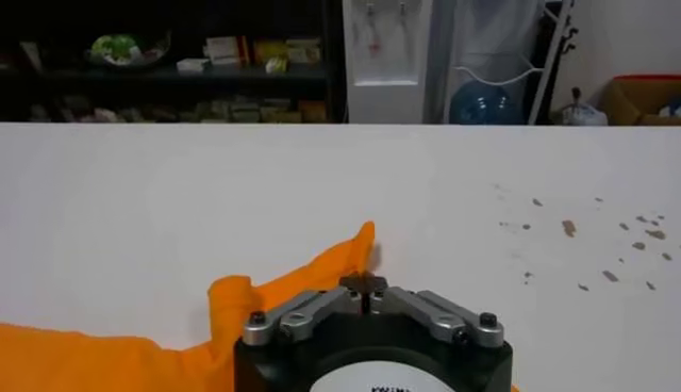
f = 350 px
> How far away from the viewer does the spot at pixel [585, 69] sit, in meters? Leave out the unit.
1.542
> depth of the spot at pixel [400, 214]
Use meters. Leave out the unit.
0.273
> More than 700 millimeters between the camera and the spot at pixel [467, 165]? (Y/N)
N.
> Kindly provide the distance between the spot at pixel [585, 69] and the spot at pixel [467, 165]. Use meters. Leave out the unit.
1.651
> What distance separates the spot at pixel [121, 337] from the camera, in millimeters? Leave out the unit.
205
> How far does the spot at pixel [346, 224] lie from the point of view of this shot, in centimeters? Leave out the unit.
26.8
